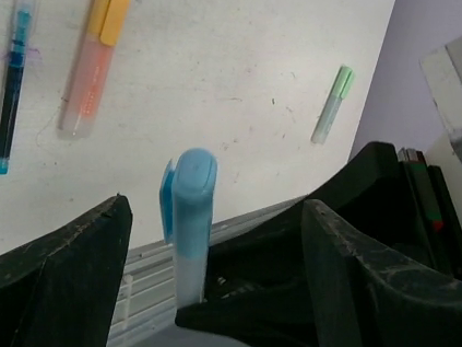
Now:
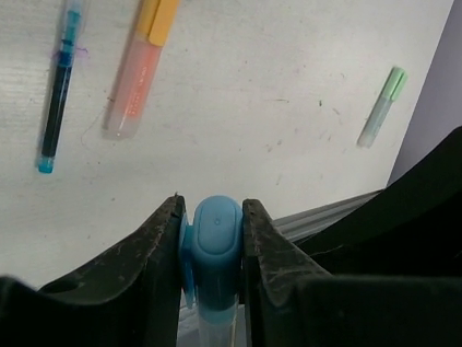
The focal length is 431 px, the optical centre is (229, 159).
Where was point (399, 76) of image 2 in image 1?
[347, 74]
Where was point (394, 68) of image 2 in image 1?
[342, 67]
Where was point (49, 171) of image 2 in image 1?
[4, 172]
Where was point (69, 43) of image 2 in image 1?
[20, 43]
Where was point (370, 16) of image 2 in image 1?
[316, 18]
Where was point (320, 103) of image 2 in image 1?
[273, 101]
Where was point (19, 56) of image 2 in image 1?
out of view
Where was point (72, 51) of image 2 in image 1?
[24, 52]
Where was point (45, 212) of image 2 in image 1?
[1, 215]
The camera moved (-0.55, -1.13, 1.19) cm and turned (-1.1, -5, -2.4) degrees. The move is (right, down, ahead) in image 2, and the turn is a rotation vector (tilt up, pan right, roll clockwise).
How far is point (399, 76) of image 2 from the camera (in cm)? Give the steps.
In image 1: (347, 74)
Lens distortion: small
With the camera's turn undone = (347, 74) rotated by (1.1, 5, 2.4) degrees = (393, 69)
Parallax in y = 69 − 76 = -7 px, too small to triangulate
Depth ≈ 59.7 cm
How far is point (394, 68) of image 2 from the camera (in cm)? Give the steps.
In image 1: (342, 67)
Lens distortion: small
With the camera's turn undone = (342, 67) rotated by (1.1, 5, 2.4) degrees = (388, 61)
Parallax in y = 61 − 68 = -7 px, too small to triangulate
Depth ≈ 59.6 cm
